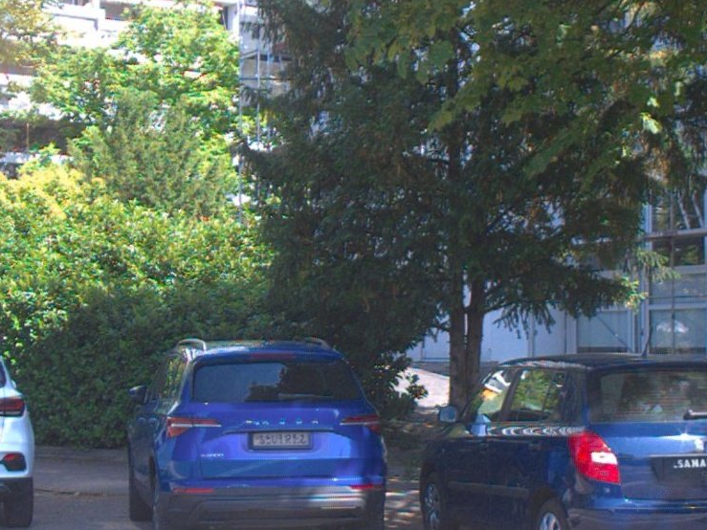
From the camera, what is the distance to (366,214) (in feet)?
55.1

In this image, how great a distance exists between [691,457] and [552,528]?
1021 millimetres

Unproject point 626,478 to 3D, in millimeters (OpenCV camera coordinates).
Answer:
(1722, 1292, 9896)

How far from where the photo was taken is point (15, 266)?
71.8ft

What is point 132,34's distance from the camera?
51.5m

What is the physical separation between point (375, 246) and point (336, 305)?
2.13 m

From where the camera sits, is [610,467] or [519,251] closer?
[610,467]

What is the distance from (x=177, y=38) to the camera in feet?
172

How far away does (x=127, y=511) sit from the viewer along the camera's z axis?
47.8ft

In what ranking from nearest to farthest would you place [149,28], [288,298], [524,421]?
[524,421], [288,298], [149,28]

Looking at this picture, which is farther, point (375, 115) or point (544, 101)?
point (375, 115)

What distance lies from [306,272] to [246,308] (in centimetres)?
91

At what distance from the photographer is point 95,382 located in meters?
20.0

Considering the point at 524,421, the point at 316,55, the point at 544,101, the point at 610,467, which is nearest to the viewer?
the point at 610,467

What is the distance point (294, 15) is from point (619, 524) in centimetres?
955

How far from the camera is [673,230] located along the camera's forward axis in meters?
24.8

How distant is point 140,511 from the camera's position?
14.2m

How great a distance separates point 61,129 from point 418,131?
131 ft

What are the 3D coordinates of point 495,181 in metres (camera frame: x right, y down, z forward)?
(1.42, -0.80, 15.71)

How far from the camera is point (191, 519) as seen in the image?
11218mm

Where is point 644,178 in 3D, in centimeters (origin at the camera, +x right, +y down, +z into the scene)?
(317, -90, 1720)

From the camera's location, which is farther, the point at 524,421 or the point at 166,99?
the point at 166,99

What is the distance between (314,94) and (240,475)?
7411mm
